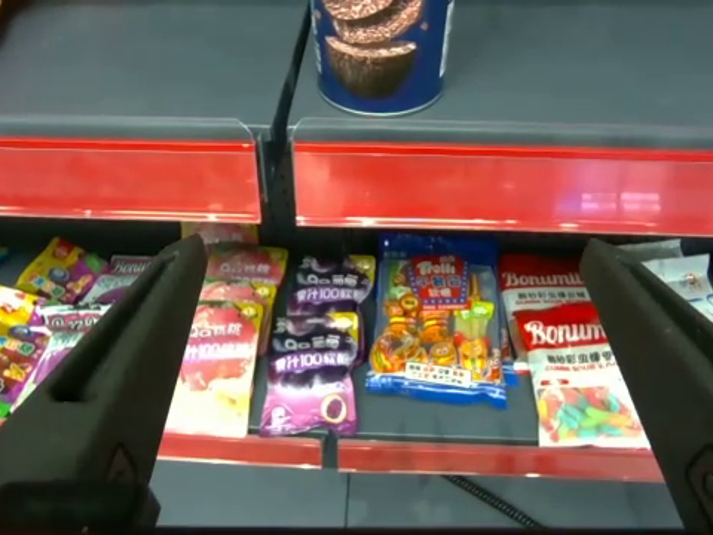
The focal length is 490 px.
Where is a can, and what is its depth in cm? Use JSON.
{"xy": [382, 37], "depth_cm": 20.3}
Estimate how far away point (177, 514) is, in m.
0.867
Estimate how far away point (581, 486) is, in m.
0.880
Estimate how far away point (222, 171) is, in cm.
23.4
